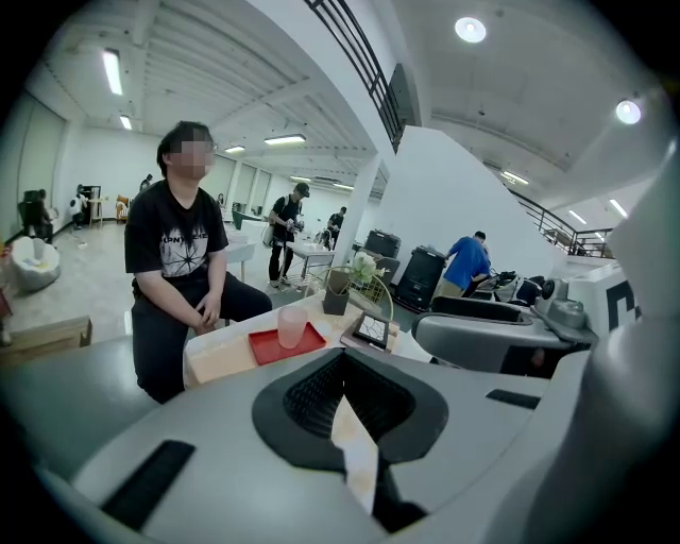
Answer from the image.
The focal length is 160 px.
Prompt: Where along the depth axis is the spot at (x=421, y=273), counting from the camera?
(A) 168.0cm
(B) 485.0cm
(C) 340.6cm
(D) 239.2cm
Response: D

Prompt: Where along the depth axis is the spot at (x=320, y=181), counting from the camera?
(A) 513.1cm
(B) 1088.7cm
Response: A

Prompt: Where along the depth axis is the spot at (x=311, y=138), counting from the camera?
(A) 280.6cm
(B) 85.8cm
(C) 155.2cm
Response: A

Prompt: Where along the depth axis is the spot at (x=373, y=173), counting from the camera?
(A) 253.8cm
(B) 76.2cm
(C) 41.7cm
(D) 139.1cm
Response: A

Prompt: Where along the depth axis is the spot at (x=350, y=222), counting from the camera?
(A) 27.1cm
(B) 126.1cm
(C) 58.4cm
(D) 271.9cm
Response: D

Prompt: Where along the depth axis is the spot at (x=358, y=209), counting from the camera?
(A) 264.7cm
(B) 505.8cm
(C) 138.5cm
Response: A

